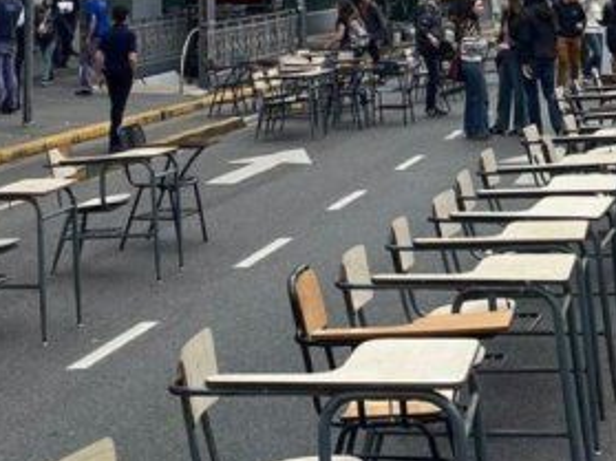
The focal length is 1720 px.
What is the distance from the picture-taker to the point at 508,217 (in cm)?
857

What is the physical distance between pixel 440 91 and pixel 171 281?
15726 millimetres

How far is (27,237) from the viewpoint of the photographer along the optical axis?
15120 millimetres

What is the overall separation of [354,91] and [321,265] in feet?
41.7

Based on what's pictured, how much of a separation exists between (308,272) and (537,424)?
207 centimetres

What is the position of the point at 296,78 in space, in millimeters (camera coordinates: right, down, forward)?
(-158, -2155, 24377)

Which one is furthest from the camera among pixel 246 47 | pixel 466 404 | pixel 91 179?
pixel 246 47

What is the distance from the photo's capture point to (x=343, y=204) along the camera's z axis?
16.8 m

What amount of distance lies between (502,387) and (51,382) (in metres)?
2.49

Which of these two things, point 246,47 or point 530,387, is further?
point 246,47

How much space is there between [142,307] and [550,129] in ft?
42.7

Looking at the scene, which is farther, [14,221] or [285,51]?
[285,51]

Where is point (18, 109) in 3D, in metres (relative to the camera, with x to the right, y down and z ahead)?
(-4.59, -1.93, 27.17)

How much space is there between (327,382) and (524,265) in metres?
2.53

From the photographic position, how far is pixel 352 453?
704 centimetres

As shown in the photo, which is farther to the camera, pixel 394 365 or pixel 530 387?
pixel 530 387

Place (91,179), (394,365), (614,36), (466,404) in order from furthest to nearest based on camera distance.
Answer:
(614,36) > (91,179) > (466,404) > (394,365)

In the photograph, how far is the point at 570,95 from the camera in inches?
716

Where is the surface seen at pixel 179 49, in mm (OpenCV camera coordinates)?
(-2696, -3809, 36182)

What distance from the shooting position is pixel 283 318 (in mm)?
11168

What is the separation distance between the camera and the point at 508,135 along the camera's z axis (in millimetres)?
23318

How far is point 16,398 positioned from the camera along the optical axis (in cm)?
915

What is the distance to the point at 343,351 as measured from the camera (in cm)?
1002
